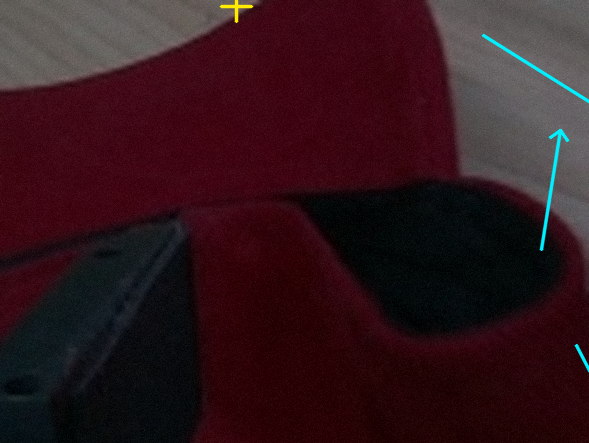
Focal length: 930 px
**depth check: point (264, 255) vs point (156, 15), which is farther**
It would be point (156, 15).

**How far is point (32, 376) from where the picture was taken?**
Somewhere near 7.0 centimetres.

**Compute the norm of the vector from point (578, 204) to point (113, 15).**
About 15.4 centimetres, straight-line.

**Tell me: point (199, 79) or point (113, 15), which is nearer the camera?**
Pretty sure it's point (199, 79).

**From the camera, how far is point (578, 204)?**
19.1 centimetres or so.

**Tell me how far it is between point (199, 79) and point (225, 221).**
About 7.0 centimetres, straight-line.

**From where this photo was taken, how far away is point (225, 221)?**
Maybe 17.5 centimetres.

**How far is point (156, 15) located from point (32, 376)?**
Somewhere around 21.8 centimetres.

